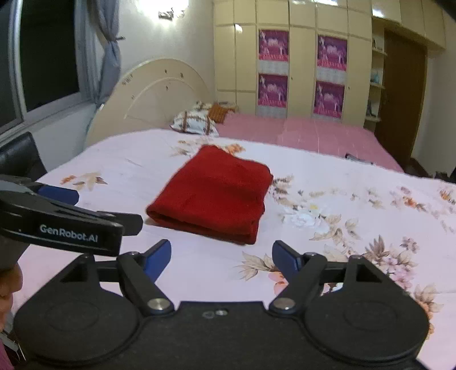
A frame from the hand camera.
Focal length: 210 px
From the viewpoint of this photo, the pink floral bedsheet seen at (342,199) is 46 cm away.
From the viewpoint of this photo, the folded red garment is 41 cm away.
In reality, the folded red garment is 21 cm wide.
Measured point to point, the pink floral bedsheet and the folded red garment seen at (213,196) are 31 cm apart.
